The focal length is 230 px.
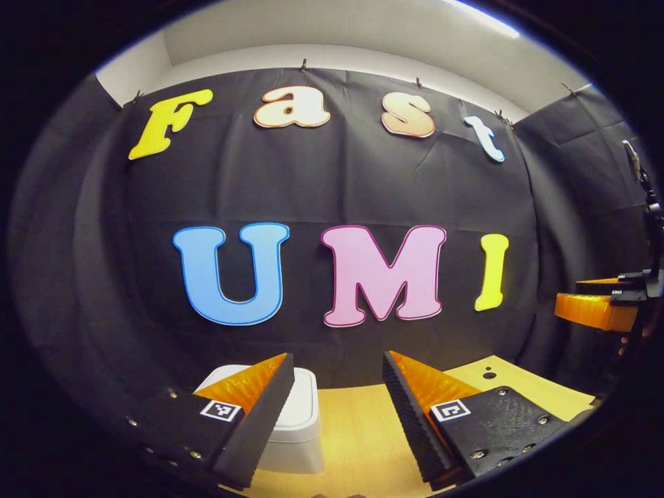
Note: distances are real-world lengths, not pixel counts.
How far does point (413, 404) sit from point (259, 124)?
759 millimetres

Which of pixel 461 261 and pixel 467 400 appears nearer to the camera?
pixel 467 400

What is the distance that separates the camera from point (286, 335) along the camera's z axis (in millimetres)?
587

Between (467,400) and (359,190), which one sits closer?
(467,400)

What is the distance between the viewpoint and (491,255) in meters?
0.618

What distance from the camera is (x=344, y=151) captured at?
1.938ft

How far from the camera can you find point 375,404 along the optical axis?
537mm

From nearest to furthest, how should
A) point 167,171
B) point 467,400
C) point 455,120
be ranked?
point 467,400 → point 167,171 → point 455,120

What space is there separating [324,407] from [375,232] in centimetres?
64.4

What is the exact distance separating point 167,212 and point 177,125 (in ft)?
1.184

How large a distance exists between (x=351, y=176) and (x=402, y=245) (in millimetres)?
262

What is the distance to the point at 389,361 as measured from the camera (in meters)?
0.124

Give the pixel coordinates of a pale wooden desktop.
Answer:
[351, 436]

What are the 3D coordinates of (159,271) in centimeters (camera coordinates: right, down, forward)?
(-52.7, 7.4, 52.1)

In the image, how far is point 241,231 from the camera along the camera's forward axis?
1.817 ft

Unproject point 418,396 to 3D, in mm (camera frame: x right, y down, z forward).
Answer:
(41, 80, 77)

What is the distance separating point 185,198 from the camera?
0.526m

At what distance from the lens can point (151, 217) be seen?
50.8 centimetres
